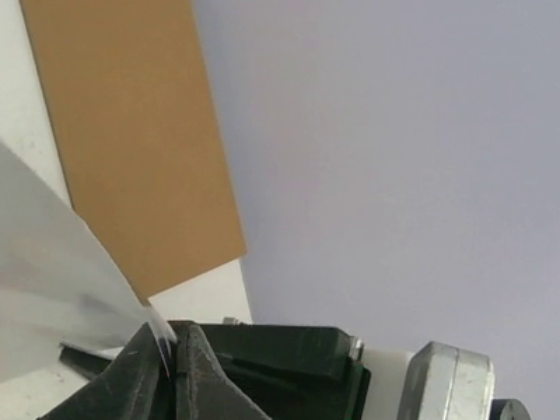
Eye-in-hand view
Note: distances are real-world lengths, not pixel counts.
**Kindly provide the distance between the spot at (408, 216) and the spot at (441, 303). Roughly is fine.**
0.12 meters.

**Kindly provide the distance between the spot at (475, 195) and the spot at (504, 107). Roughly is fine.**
0.11 meters.

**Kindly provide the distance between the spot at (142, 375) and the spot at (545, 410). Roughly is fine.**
0.81 meters.

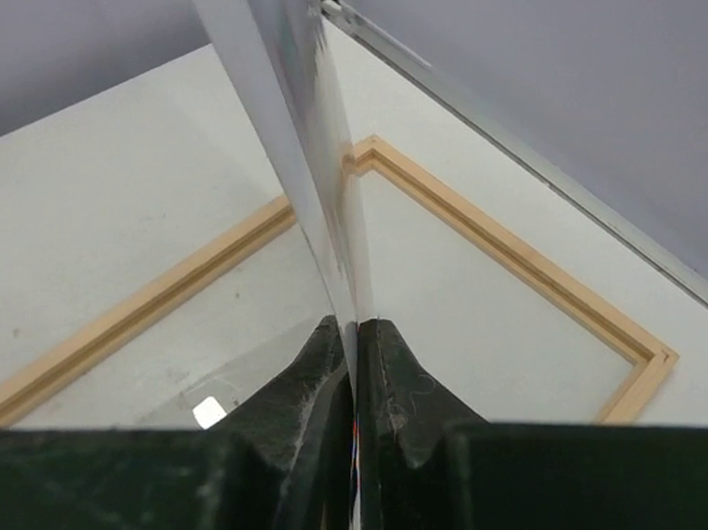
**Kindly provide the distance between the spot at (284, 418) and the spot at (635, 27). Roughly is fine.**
0.49 meters.

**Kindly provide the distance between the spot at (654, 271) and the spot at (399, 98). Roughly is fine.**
0.32 meters.

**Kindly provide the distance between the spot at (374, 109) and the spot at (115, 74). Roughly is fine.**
0.31 meters.

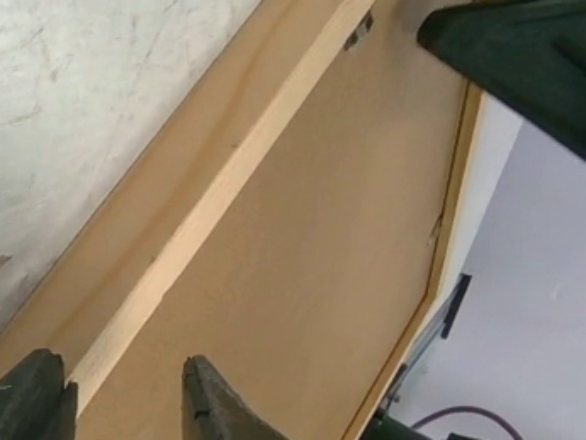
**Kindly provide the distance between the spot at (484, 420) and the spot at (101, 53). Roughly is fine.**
0.92 meters.

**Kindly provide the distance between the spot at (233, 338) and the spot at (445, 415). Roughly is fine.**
0.79 meters.

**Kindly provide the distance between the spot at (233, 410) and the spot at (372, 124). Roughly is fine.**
0.22 meters.

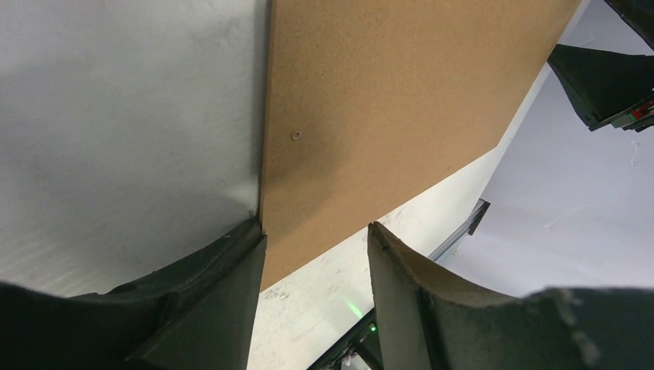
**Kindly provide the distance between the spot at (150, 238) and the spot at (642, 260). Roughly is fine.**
0.59 meters.

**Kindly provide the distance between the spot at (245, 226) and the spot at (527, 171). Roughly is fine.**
0.49 meters.

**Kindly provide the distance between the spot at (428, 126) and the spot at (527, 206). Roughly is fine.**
0.40 meters.

